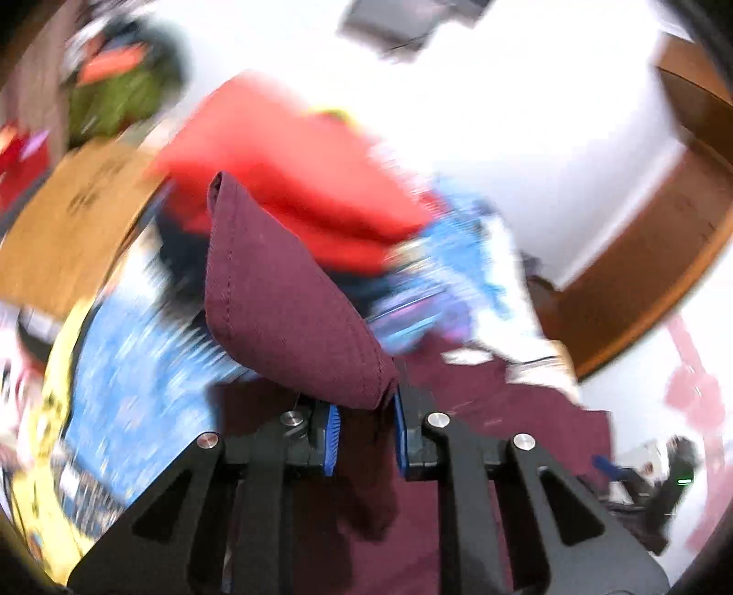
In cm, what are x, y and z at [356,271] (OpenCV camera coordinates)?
(-0.9, -2.1, 23.8)

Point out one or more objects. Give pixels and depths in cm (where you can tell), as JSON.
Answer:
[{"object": "cardboard box", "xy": [68, 219]}, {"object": "maroon shirt", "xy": [284, 292], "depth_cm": 6.8}]

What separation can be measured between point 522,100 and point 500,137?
0.265 m

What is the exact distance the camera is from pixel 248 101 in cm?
19.3

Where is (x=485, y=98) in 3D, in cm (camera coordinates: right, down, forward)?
(59.2, -98.4, 105.5)

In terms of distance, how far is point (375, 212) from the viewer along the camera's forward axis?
0.712 feet

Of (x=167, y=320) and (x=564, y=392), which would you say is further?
(x=564, y=392)

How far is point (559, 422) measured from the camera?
35.2 centimetres

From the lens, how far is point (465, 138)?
1247 mm

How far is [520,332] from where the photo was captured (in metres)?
0.586

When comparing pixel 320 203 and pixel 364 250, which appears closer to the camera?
pixel 320 203

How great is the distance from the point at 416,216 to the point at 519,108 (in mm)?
1433

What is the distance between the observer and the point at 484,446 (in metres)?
0.066

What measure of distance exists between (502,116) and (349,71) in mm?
799

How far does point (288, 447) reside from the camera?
0.067 m

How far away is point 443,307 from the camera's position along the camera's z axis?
434 millimetres

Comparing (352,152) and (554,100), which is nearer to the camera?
(352,152)

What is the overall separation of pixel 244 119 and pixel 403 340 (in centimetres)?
31.6
